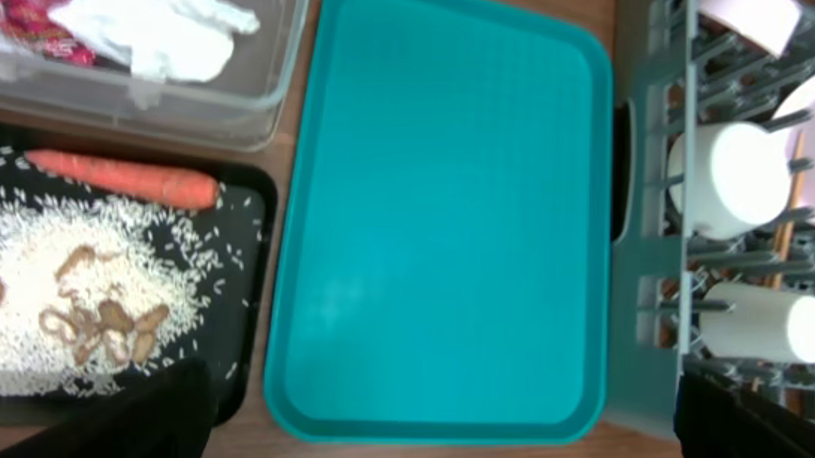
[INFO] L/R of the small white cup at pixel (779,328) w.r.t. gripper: Right
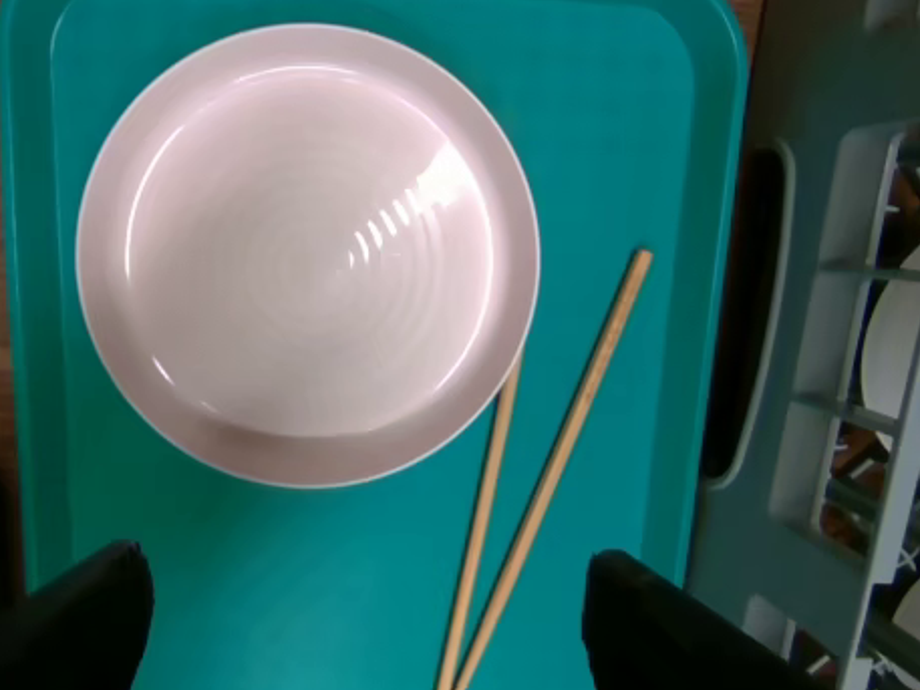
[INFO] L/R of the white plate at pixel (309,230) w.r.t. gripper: Left
